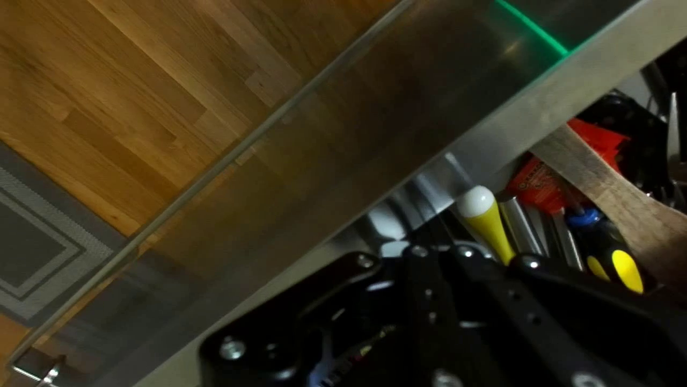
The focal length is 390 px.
| distance camera to the spot at pixel (174, 109) | 95.8 cm |
| the spot at pixel (27, 65) distance from lens | 88.3 cm |
| the spot at pixel (285, 80) ↔ the spot at pixel (55, 300) distance | 95.5 cm |
| the spot at pixel (285, 80) observed depth | 94.7 cm |
| the spot at pixel (104, 180) depth estimate | 102.8 cm |
| the spot at pixel (308, 45) z distance from camera | 91.5 cm |
